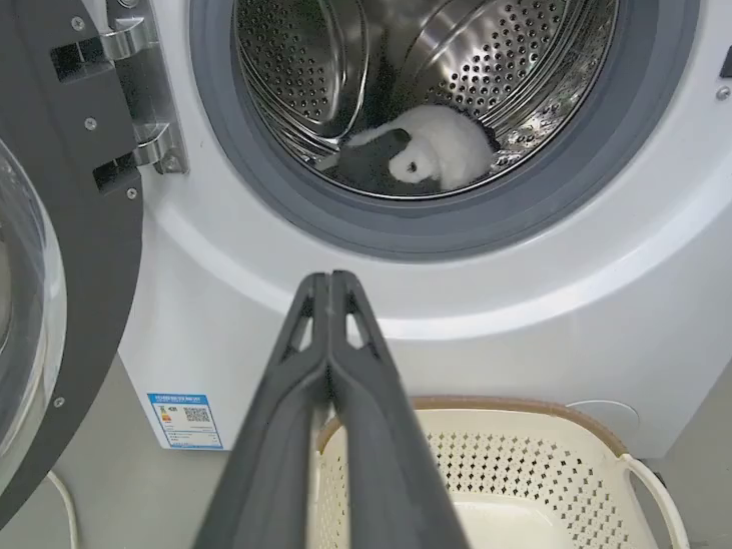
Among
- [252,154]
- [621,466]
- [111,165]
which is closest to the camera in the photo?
[111,165]

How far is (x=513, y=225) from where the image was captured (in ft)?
1.406

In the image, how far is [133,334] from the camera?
19.12 inches

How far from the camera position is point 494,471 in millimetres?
569

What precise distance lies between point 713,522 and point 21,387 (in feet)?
2.345

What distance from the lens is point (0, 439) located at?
24.0 cm

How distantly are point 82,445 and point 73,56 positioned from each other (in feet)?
1.789

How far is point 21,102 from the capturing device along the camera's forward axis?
0.865ft

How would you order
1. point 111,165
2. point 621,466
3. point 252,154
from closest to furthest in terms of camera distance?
point 111,165
point 252,154
point 621,466

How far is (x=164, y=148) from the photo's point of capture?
1.222 feet

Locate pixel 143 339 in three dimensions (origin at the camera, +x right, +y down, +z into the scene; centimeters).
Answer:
(-22.8, 6.6, 48.9)

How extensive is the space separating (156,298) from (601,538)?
0.496 meters

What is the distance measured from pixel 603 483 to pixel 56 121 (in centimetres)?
56.0

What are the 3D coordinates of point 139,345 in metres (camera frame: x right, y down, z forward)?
(-0.235, 0.073, 0.494)

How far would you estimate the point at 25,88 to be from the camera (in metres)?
0.263

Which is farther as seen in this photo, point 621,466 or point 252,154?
point 621,466

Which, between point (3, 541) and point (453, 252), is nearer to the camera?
point (453, 252)

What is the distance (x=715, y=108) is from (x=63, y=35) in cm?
44.3

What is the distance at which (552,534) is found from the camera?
555mm

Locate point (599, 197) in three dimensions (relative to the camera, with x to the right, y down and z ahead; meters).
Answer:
(0.190, -0.063, 0.416)

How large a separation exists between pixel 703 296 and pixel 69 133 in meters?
0.519

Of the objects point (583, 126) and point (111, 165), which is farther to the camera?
point (583, 126)

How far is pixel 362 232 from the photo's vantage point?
0.439 m
